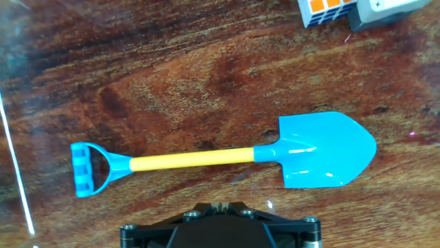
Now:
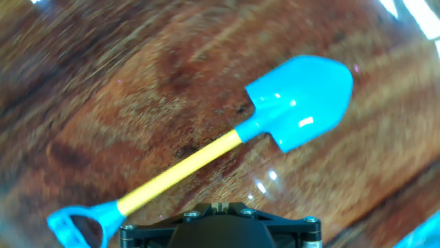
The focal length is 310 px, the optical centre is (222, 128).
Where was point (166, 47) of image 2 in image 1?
[227, 53]
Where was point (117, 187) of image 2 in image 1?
[137, 146]
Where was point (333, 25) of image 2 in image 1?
[381, 99]
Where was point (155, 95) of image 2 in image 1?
[202, 88]
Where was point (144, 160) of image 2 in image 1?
[168, 135]
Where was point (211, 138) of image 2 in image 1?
[230, 145]
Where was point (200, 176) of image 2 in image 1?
[206, 172]
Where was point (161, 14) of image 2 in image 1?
[235, 24]
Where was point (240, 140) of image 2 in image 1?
[253, 159]
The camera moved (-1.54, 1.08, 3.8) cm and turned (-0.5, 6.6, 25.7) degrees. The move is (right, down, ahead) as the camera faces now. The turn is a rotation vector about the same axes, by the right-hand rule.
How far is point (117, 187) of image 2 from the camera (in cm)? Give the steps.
In image 1: (137, 146)
Lens distortion: small
Corrected for the turn = (137, 146) rotated by (0.5, -6.6, -25.7) degrees = (115, 188)
Shift in x = 115 - 117 = -2 px, too small to triangulate
Depth by eye ≈ 40.8 cm
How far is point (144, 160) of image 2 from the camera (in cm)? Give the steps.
In image 1: (168, 135)
Lens distortion: small
Corrected for the turn = (168, 135) rotated by (0.5, -6.6, -25.7) degrees = (140, 164)
Shift in x = 140 - 144 = -4 px, too small to triangulate
Depth by eye ≈ 40.7 cm
